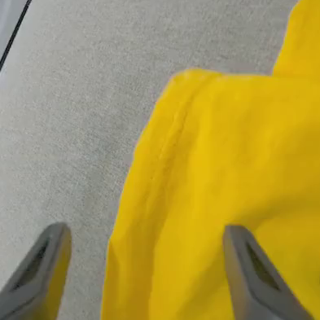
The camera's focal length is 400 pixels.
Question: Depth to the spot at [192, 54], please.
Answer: ~222 mm.

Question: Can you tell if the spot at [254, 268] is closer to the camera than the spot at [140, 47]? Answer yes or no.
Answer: Yes.

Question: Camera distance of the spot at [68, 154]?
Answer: ~284 mm.

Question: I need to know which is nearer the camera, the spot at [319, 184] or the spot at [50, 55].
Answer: The spot at [319, 184].

